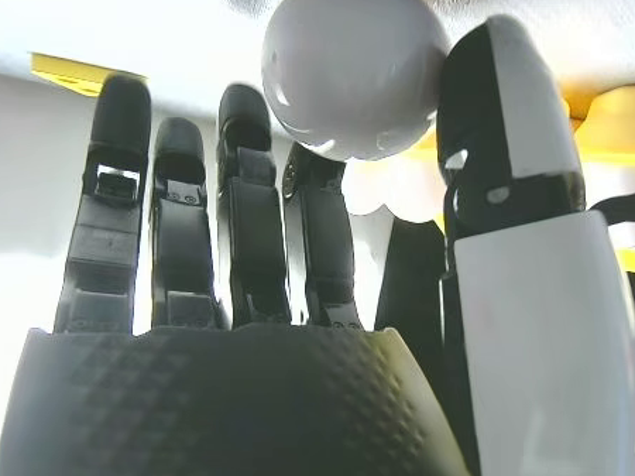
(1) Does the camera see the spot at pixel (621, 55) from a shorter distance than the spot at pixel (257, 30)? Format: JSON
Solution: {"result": true}
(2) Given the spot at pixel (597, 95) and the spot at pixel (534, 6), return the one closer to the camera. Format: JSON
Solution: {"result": "spot at pixel (534, 6)"}
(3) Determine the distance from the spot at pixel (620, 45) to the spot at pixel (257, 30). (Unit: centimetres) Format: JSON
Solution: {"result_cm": 10.9}
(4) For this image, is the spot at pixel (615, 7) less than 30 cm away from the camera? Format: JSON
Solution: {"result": true}
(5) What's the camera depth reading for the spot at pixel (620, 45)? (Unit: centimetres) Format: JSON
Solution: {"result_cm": 12.1}
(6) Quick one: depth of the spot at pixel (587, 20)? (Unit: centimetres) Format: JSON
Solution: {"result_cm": 11.2}
